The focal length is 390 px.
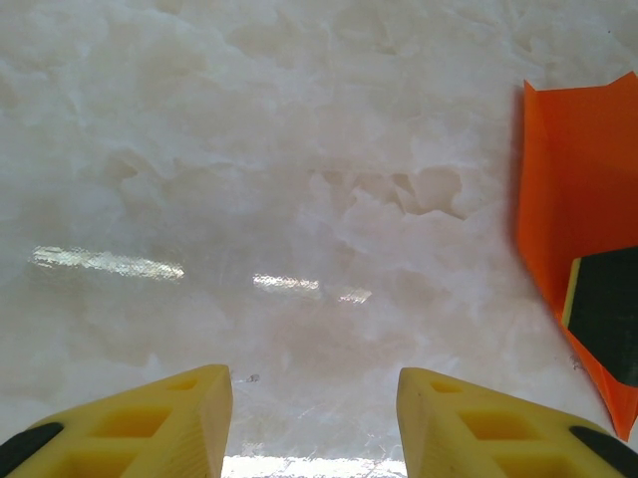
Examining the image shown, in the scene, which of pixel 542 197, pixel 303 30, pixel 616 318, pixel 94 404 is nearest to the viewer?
pixel 94 404

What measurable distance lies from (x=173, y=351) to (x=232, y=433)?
0.149 ft

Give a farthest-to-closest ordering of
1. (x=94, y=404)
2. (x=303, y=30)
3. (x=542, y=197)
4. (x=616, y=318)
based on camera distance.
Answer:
(x=542, y=197) → (x=303, y=30) → (x=616, y=318) → (x=94, y=404)

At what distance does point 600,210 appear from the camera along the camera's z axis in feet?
0.712

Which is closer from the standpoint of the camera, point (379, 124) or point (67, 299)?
point (67, 299)

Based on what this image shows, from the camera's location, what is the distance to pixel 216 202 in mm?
177

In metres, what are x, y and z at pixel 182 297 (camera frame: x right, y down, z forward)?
(-0.057, 0.024, 0.172)

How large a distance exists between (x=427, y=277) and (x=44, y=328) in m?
0.174

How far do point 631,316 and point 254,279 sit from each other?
150mm

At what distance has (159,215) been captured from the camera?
17.2 centimetres

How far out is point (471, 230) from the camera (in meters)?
0.207

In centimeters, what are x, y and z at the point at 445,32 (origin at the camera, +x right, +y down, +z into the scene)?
(7.2, -11.4, 21.1)

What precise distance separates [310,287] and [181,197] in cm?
7.1

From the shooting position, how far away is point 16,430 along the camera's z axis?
155 mm

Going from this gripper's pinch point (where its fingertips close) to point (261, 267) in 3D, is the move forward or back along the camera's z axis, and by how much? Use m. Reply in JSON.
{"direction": "forward", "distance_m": 0.086}

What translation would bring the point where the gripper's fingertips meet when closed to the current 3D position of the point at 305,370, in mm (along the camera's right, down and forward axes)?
(-4, 26, 88)

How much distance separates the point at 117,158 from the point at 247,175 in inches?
2.22

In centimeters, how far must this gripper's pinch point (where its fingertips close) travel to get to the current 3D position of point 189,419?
3.5

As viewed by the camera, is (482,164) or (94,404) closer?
(94,404)

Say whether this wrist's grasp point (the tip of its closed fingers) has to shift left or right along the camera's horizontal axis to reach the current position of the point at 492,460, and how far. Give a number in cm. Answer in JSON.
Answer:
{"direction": "right", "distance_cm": 2.5}

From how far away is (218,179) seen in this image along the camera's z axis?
0.178 m

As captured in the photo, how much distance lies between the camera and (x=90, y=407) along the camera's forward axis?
0.070 metres

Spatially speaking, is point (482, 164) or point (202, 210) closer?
point (202, 210)

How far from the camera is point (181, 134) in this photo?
0.576ft

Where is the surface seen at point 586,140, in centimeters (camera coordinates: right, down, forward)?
(15.6, -5.8, 22.1)

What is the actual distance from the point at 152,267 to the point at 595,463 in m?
0.160

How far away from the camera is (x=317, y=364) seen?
18.4 cm
